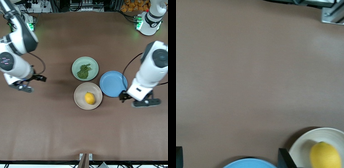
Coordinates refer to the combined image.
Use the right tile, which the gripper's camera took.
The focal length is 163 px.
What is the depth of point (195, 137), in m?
0.389
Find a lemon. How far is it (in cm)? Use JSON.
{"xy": [325, 159], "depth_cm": 35.0}
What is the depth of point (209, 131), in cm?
39.2
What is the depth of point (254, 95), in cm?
40.3
